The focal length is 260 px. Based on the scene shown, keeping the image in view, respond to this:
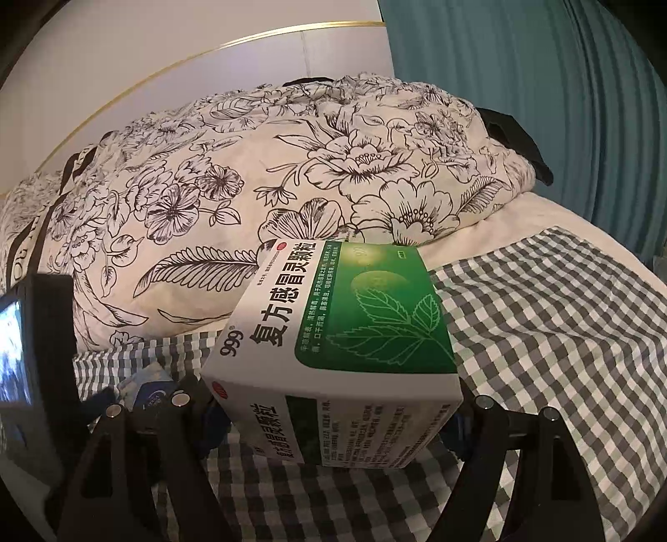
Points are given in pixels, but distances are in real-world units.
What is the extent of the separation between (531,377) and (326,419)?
0.15 m

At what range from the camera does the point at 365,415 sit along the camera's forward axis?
6.8cm

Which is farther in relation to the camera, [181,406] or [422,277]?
[422,277]

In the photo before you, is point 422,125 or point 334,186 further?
point 422,125

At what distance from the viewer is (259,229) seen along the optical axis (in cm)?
23.3

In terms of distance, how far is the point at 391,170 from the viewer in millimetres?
261

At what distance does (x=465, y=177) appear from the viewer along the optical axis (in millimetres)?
284

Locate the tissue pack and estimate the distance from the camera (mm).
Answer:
(146, 387), 157 mm

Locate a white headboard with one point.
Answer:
(187, 54)

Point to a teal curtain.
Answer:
(542, 104)

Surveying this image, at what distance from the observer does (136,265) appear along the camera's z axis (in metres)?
0.20

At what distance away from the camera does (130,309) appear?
19.9 cm

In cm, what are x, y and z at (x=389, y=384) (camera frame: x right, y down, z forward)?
(1.6, 2.9, 6.6)

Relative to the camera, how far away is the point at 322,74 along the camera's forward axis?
72.1cm

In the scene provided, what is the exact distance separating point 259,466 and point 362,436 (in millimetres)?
94

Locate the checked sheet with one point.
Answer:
(562, 333)

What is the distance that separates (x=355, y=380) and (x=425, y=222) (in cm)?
23.9

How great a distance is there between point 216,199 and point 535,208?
1.530 ft

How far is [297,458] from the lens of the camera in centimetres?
10.3

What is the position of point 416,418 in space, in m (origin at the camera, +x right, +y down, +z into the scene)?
(0.025, 0.042, 0.067)
